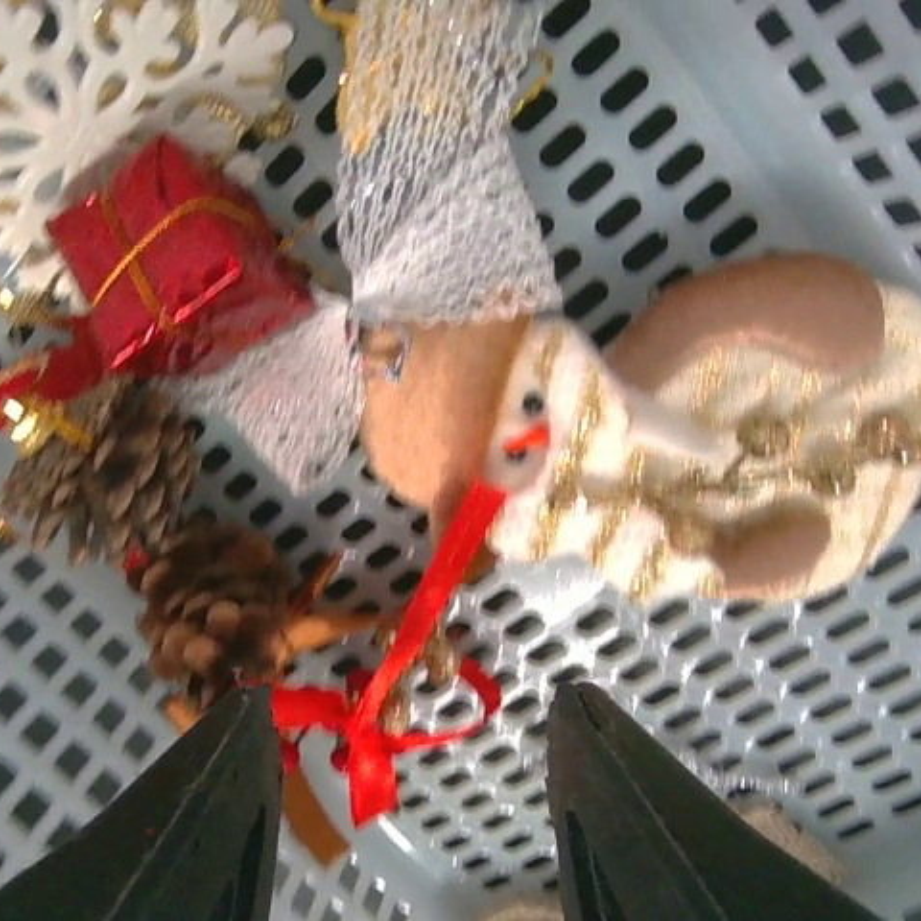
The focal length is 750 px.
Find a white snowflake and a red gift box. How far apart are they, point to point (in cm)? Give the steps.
White snowflake: at (39, 79), depth ≈ 12.6 cm
Red gift box: at (173, 279), depth ≈ 13.4 cm
Gap in the image plane ≈ 3.8 cm
Depth gap = 13.4 − 12.6 = 0.8 cm
Total distance = √(gap in the image plane² + depth gap²) = √(3.8² + 0.8²) = 3.9 cm
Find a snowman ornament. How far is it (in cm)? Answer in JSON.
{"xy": [689, 442], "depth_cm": 15.3}
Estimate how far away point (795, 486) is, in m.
0.16
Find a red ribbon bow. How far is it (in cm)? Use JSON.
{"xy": [369, 751], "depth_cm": 18.0}
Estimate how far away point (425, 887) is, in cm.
22.9
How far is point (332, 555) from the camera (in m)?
0.19
